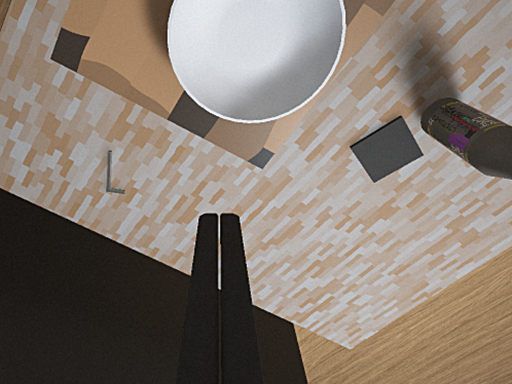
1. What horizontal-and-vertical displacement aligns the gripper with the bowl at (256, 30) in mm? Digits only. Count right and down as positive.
(42, -18)
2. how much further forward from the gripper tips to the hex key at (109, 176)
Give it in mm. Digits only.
270
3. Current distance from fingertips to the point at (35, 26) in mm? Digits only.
345
